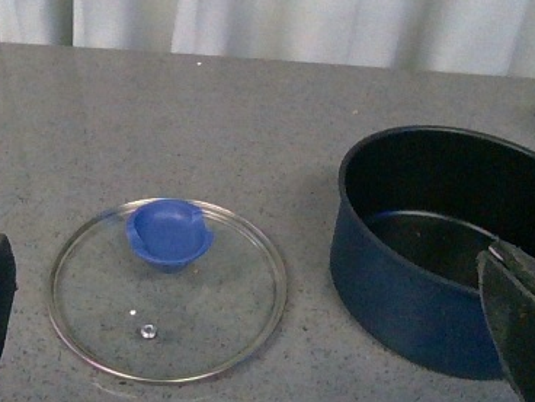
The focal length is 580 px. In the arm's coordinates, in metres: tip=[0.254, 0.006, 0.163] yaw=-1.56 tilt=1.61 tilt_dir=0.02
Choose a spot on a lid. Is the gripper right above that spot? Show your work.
Lid: pixel (146, 321)
Where the gripper would land: below the picture
Gap right in the picture ≈ -0.031 m
Gap up in the picture ≈ 0.206 m
Picture right, in the arm's axes = (cos(yaw), sin(yaw)) = (cos(-1.56), sin(-1.56)) = (0.011, -1.000)
Picture up, in the arm's axes = (-sin(yaw), cos(yaw)) = (1.000, 0.011)
Move = gap right * picture right + gap up * picture up = -0.031 * (0.011, -1.000) + 0.206 * (1.000, 0.011) = (0.206, 0.033) m
New position = tip + move = (0.254, 0.006) + (0.206, 0.033) = (0.460, 0.039) m
Length of the move = sqrt(0.206^2 + 0.033^2) = 0.209 m
Lined up (within 0.02 m)? 0.209 >= 0.02, so no
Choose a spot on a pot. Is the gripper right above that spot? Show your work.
Pot: pixel (432, 194)
Where the gripper would land: below the picture
Gap right in the picture ≈ 0.194 m
Gap up in the picture ≈ 0.313 m
Picture right, in the arm's axes = (cos(yaw), sin(yaw)) = (cos(-1.56), sin(-1.56)) = (0.011, -1.000)
Picture up, in the arm's axes = (-sin(yaw), cos(yaw)) = (1.000, 0.011)
Move = gap right * picture right + gap up * picture up = 0.194 * (0.011, -1.000) + 0.313 * (1.000, 0.011) = (0.315, -0.191) m
New position = tip + move = (0.254, 0.006) + (0.315, -0.191) = (0.569, -0.185) m
Length of the move = sqrt(0.315^2 + (-0.191)^2) = 0.368 m
Lined up (within 0.02 m)? 0.368 >= 0.02, so no
